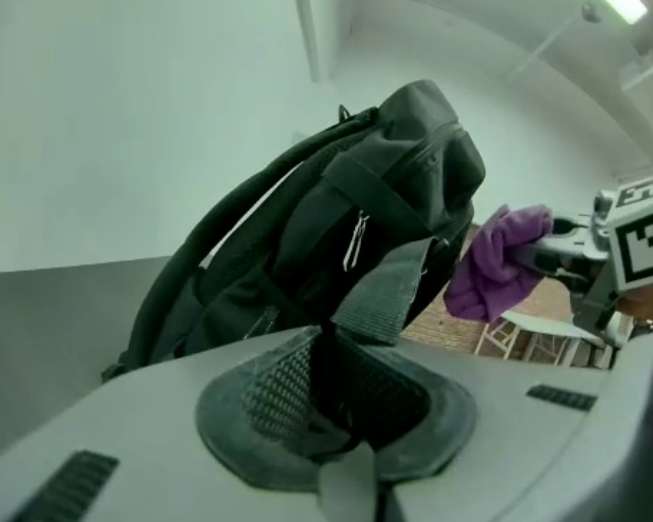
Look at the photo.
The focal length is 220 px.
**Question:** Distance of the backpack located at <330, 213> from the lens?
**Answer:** Close to 15.0 centimetres.

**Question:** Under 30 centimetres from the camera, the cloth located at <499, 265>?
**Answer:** Yes

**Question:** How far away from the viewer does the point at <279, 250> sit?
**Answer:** It's about 16.1 centimetres away.

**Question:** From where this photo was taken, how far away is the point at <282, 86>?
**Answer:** About 96.5 centimetres from the camera.

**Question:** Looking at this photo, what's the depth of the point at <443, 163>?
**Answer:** Depth: 15.9 centimetres.

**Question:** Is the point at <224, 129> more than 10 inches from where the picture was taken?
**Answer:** Yes

